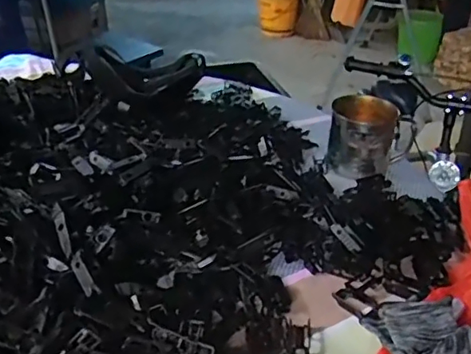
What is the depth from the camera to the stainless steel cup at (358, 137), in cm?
76.2
